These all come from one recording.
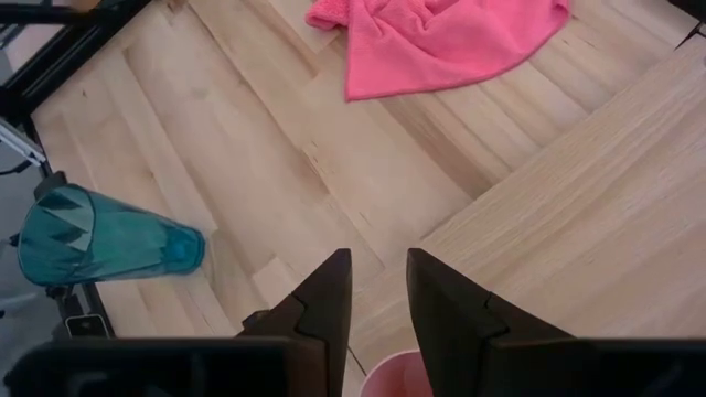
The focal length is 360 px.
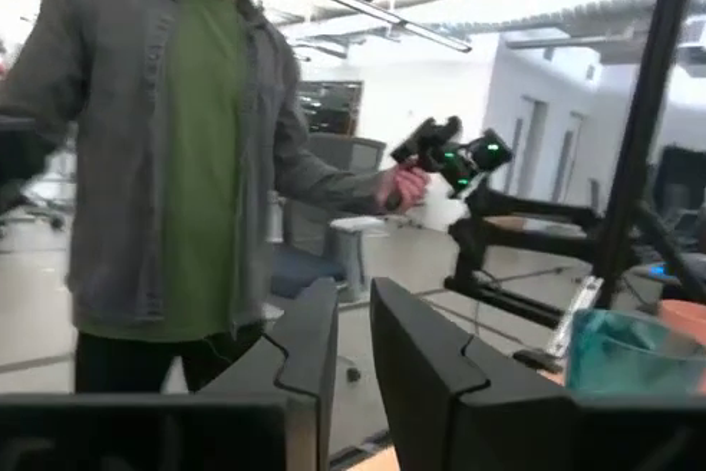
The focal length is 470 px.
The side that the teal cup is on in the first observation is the left.
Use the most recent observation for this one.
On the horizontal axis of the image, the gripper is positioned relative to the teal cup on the left.
